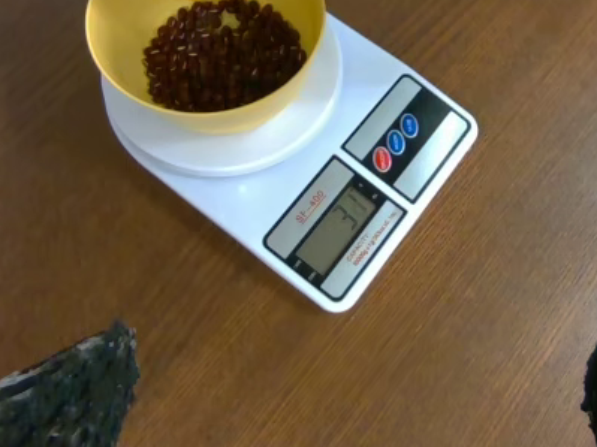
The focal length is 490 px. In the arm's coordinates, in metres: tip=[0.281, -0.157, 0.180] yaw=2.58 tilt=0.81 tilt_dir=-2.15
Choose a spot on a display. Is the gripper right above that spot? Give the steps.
Display: at (353, 210)
Where the gripper would land: (356, 368)
Error right in the image ~ -0.003 m
Error up in the image ~ 0.088 m
Image right, in the arm's axes = (cos(yaw), sin(yaw)) = (cos(2.58), sin(2.58)) = (-0.846, 0.533)
Image up, in the arm's axes = (-sin(yaw), cos(yaw)) = (-0.533, -0.846)
Move = error right * image right + error up * image up = -0.003 * (-0.846, 0.533) + 0.088 * (-0.533, -0.846) = (-0.044, -0.076) m
New position = tip + move = (0.281, -0.157) + (-0.044, -0.076) = (0.237, -0.233) m
Distance to move = sqrt((-0.044)**2 + (-0.076)**2) = 0.088 m
Lined up (within 0.02 m)? 0.088 >= 0.02, so no
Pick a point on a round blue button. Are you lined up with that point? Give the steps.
Round blue button: at (409, 123)
Where the gripper would land: (356, 368)
Error right in the image ~ 0.029 m
Error up in the image ~ 0.145 m
Image right, in the arm's axes = (cos(yaw), sin(yaw)) = (cos(2.58), sin(2.58)) = (-0.846, 0.533)
Image up, in the arm's axes = (-sin(yaw), cos(yaw)) = (-0.533, -0.846)
Move = error right * image right + error up * image up = 0.029 * (-0.846, 0.533) + 0.145 * (-0.533, -0.846) = (-0.102, -0.107) m
New position = tip + move = (0.281, -0.157) + (-0.102, -0.107) = (0.179, -0.264) m
Distance to move = sqrt((-0.102)**2 + (-0.107)**2) = 0.148 m
Lined up (within 0.02 m)? 0.148 >= 0.02, so no
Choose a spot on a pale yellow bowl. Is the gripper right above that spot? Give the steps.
Pale yellow bowl: at (130, 8)
Where the gripper would land: (356, 368)
Error right in the image ~ -0.129 m
Error up in the image ~ 0.185 m
Image right, in the arm's axes = (cos(yaw), sin(yaw)) = (cos(2.58), sin(2.58)) = (-0.846, 0.533)
Image up, in the arm's axes = (-sin(yaw), cos(yaw)) = (-0.533, -0.846)
Move = error right * image right + error up * image up = -0.129 * (-0.846, 0.533) + 0.185 * (-0.533, -0.846) = (0.011, -0.225) m
New position = tip + move = (0.281, -0.157) + (0.011, -0.225) = (0.292, -0.382) m
Distance to move = sqrt(0.011**2 + (-0.225)**2) = 0.225 m
Lined up (within 0.02 m)? 0.225 >= 0.02, so no
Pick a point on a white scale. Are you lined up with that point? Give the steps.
White scale: at (316, 184)
Where the gripper would land: (356, 368)
Error right in the image ~ -0.026 m
Error up in the image ~ 0.101 m
Image right, in the arm's axes = (cos(yaw), sin(yaw)) = (cos(2.58), sin(2.58)) = (-0.846, 0.533)
Image up, in the arm's axes = (-sin(yaw), cos(yaw)) = (-0.533, -0.846)
Move = error right * image right + error up * image up = -0.026 * (-0.846, 0.533) + 0.101 * (-0.533, -0.846) = (-0.032, -0.099) m
New position = tip + move = (0.281, -0.157) + (-0.032, -0.099) = (0.249, -0.256) m
Distance to move = sqrt((-0.032)**2 + (-0.099)**2) = 0.104 m
Lined up (within 0.02 m)? 0.104 >= 0.02, so no
